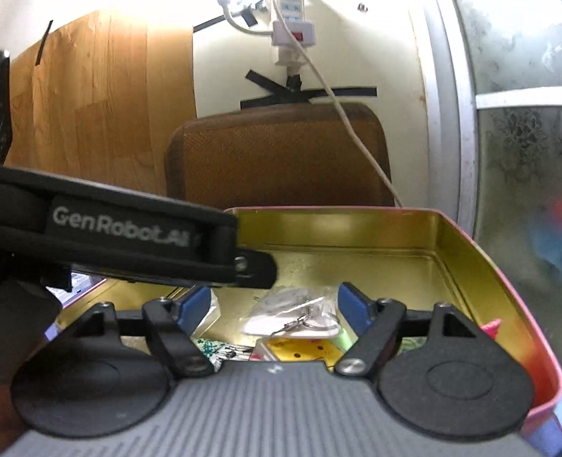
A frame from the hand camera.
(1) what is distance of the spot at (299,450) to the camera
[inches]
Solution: 1.3
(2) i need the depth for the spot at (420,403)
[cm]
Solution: 4.0
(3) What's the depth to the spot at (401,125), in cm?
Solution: 41.6
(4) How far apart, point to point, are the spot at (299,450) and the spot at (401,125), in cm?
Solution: 49.0
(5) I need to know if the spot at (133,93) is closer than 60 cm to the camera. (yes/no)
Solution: Yes
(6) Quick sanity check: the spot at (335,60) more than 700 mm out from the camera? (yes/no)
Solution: No
